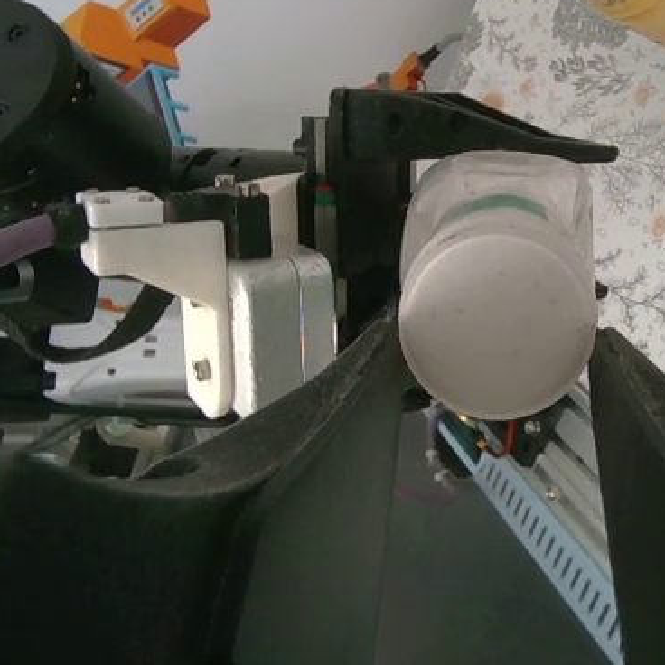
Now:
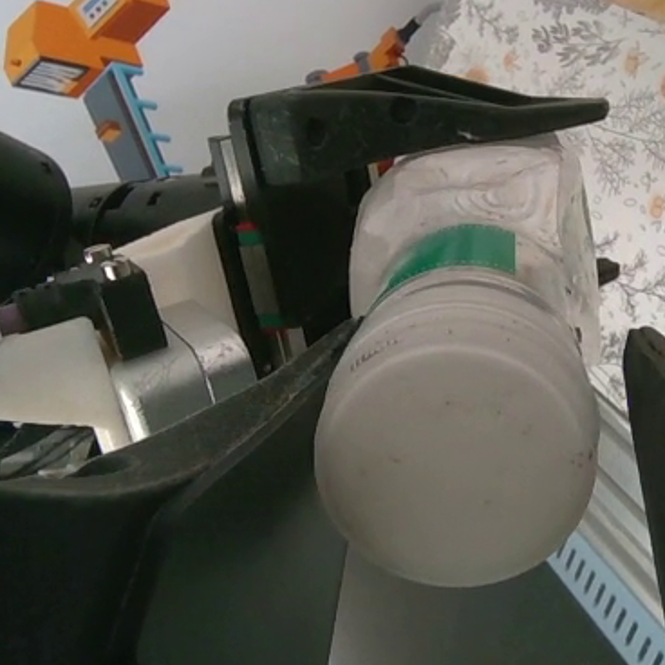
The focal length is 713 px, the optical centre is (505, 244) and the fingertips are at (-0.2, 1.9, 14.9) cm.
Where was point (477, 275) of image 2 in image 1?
[521, 211]
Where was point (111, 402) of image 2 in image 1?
[223, 289]
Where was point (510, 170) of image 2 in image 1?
[541, 169]
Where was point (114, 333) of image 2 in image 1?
[238, 237]
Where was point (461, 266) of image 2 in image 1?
[508, 207]
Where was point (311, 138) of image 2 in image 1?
[391, 128]
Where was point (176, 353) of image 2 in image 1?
[279, 261]
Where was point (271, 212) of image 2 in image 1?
[349, 180]
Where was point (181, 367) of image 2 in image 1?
[283, 271]
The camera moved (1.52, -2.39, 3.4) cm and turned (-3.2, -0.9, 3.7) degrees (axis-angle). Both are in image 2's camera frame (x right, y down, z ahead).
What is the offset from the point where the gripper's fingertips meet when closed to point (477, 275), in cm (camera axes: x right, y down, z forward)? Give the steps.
In image 1: (521, 211)
Lens distortion: small
Corrected for the turn = (521, 211) rotated by (3.2, 0.9, -3.7) degrees = (529, 170)
Disparity in y = 170 − 275 = -105 px
Pixels from centre = 170 − 244 = -74 px
Depth = (focal length × move down − pixels from centre × move ahead) ÷ disparity = (713 × (-2.39) − (-74) × 3.4) ÷ (-105) = (-1704.07 − (-251.6)) ÷ (-105) = -1452.47 ÷ (-105) = 13.8 cm
Right of the camera = (x − centre x) × depth ÷ focal length = (477 − 505) × 13.8 ÷ 713 = -0.5 cm
Down from the camera = (y − centre y) × depth ÷ focal length = (275 − 244) × 13.8 ÷ 713 = 0.6 cm
Offset = (right, down, depth) − fingertips = (-0.5, 0.6, 13.8) − (-0.2, 1.9, 14.9) = (-0.3, -1.3, -1.1) cm
Would closing now pinch that exact spot? maybe
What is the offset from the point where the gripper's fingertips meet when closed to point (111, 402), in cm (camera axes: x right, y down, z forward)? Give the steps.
In image 1: (223, 289)
Lens distortion: small
Corrected for the turn = (223, 289) rotated by (3.2, 0.9, -3.7) degrees = (239, 267)
Disparity in y = 267 − 402 = -135 px
Pixels from centre = 267 − 244 = 23 px
Depth = (focal length × move down − pixels from centre × move ahead) ÷ disparity = (713 × (-2.39) − 23 × 3.4) ÷ (-135) = (-1704.07 − 78.2) ÷ (-135) = -1782.27 ÷ (-135) = 13.2 cm
Right of the camera = (x − centre x) × depth ÷ focal length = (111 − 505) × 13.2 ÷ 713 = -7.3 cm
Down from the camera = (y − centre y) × depth ÷ focal length = (402 − 244) × 13.2 ÷ 713 = 2.9 cm
Offset = (right, down, depth) − fingertips = (-7.3, 2.9, 13.2) − (-0.2, 1.9, 14.9) = (-7.1, 1.0, -1.7) cm
Would closing now pinch that exact spot? no
